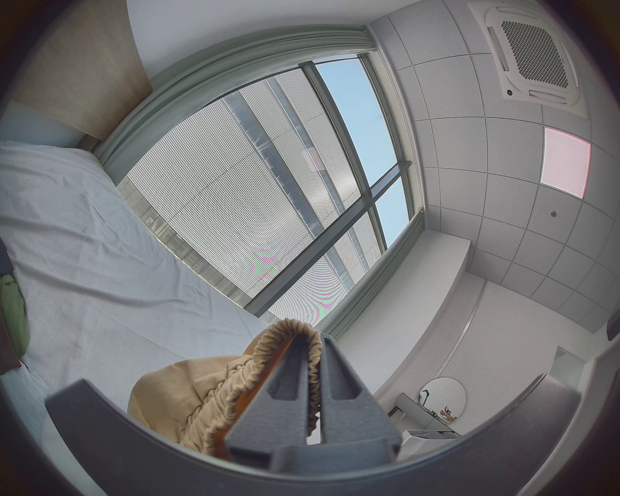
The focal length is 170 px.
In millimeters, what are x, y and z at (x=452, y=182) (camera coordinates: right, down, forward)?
(1791, -828, 1607)

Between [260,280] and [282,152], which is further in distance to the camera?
[260,280]

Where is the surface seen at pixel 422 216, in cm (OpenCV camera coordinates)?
(181.9, -50.8, 235.6)

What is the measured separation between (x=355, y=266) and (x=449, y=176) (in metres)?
1.67

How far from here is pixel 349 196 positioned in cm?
170.9

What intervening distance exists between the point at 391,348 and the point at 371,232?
1382mm

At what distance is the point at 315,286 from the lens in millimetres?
1650

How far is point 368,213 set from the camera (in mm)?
1840

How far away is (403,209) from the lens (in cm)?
231.7

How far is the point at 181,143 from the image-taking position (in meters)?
0.77

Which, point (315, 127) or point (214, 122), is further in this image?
point (315, 127)

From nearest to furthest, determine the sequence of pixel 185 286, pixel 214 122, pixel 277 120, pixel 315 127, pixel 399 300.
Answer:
pixel 185 286 < pixel 214 122 < pixel 277 120 < pixel 315 127 < pixel 399 300

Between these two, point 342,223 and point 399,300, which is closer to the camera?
point 342,223

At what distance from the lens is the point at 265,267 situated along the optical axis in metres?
1.39

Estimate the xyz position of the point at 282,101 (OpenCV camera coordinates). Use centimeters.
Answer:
(-20.8, -113.5, 102.7)

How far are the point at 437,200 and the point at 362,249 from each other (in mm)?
1404

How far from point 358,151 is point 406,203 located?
1290 millimetres

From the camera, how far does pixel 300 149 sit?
48.82 inches

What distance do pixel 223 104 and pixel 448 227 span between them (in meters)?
3.08

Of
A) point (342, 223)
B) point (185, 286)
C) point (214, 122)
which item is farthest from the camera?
point (342, 223)

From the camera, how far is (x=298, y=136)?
47.14 inches

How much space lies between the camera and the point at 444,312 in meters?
2.06

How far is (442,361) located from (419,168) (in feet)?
8.76
